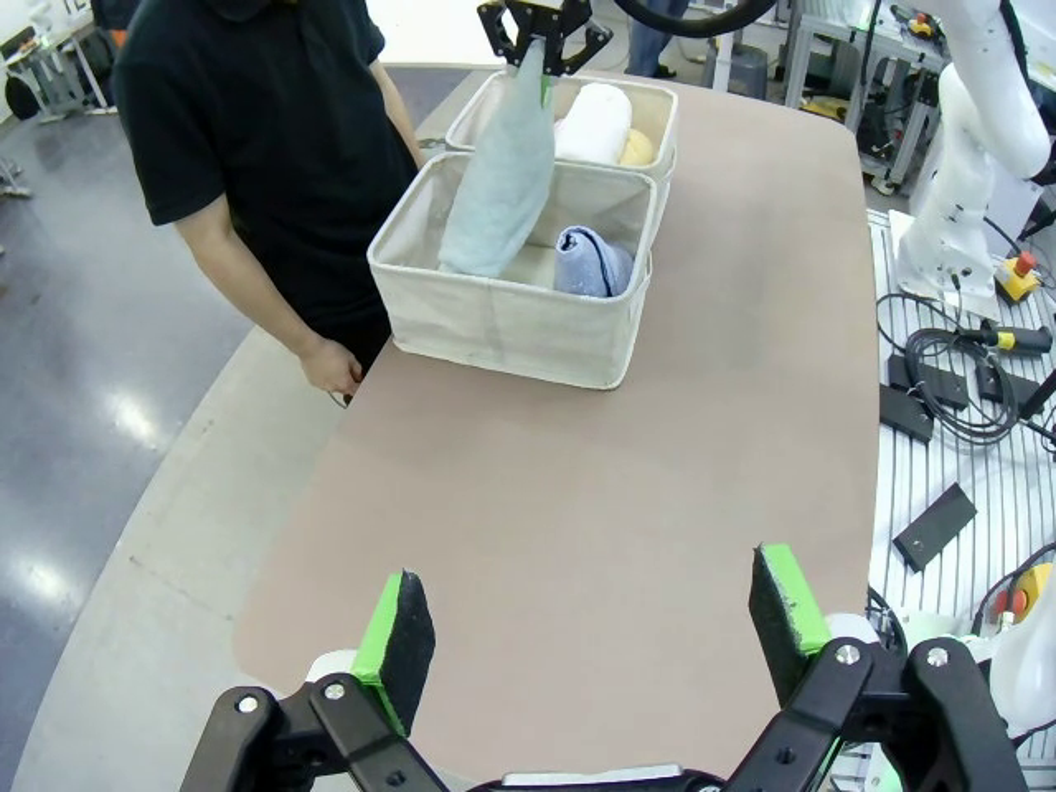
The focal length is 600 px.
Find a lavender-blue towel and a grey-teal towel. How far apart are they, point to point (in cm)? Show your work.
Lavender-blue towel: at (593, 263), depth ≈ 54.7 cm
Grey-teal towel: at (504, 174), depth ≈ 55.3 cm
Offset across the image ≈ 12.4 cm
Depth offset = 55.3 − 54.7 = 0.6 cm
Straight-line distance = √(offset across the image² + depth offset²) = √(12.4² + 0.6²) = 12.4 cm
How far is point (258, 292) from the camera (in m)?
0.763
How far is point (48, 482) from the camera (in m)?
1.638
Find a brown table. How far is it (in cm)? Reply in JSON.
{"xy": [660, 497], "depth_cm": 59.1}
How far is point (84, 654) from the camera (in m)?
1.305
